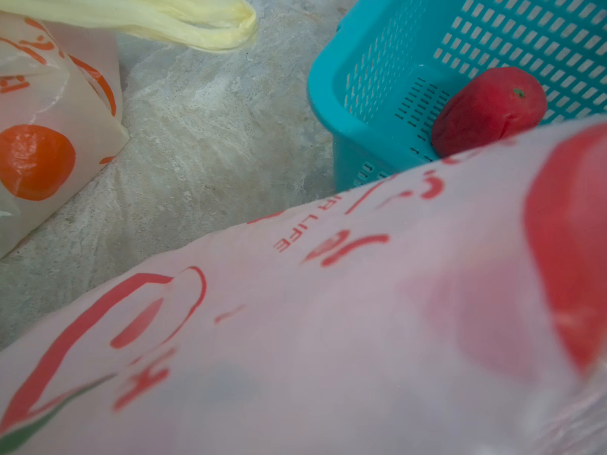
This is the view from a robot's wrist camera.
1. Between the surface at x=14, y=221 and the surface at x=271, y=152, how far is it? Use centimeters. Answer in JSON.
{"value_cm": 18.7}
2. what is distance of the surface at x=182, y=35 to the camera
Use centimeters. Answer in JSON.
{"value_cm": 14.3}
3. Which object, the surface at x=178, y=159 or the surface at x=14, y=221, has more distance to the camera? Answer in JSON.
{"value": "surface at x=178, y=159"}
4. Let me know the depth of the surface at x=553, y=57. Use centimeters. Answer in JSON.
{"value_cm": 25.2}
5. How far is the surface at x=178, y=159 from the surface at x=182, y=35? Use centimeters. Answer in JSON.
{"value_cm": 9.9}
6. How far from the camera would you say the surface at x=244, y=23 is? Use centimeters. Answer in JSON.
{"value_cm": 15.1}
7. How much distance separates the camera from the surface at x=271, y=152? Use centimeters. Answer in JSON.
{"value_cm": 23.6}
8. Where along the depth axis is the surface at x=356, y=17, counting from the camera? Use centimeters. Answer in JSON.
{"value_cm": 15.6}
